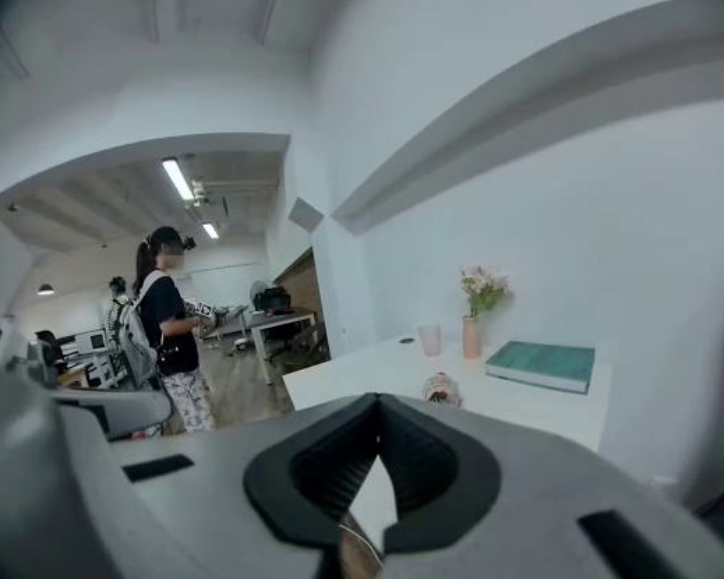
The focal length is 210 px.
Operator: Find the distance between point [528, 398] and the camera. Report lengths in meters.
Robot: 0.335m from the camera.
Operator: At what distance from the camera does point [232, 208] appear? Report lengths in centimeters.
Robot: That's 396.2cm.
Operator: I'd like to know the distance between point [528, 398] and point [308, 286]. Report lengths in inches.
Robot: Approximately 101.4in.
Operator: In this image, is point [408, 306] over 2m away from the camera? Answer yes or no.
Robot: No
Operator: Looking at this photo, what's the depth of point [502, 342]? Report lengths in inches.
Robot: About 22.8in.
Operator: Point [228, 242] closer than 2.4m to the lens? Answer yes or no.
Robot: No
